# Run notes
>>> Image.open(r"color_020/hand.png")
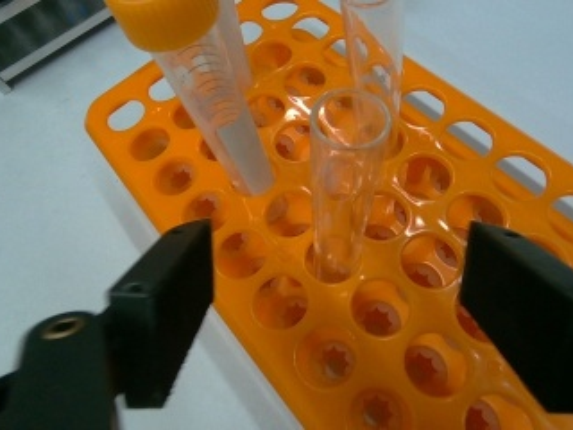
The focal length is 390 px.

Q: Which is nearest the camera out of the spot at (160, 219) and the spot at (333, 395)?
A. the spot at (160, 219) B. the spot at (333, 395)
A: B. the spot at (333, 395)
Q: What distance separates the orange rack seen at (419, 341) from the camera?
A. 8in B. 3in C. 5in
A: C. 5in
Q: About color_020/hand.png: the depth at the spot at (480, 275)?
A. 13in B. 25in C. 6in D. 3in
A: D. 3in
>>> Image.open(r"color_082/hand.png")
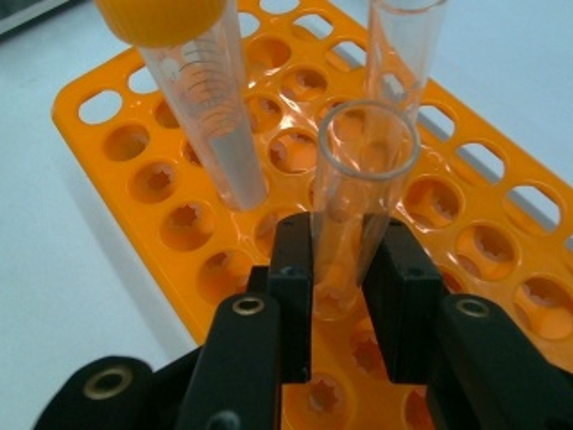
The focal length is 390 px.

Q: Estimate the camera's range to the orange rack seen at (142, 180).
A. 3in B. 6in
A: B. 6in
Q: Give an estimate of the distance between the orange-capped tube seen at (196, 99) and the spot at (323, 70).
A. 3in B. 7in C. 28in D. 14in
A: A. 3in
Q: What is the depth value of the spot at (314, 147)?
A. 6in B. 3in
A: A. 6in
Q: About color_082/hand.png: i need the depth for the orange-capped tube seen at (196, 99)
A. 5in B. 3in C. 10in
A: B. 3in
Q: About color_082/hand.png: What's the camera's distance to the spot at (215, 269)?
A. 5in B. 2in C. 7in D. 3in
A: A. 5in
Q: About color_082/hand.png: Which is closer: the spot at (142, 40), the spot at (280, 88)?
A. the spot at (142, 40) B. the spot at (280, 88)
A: A. the spot at (142, 40)
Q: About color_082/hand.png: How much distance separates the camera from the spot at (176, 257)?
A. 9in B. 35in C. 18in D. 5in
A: D. 5in
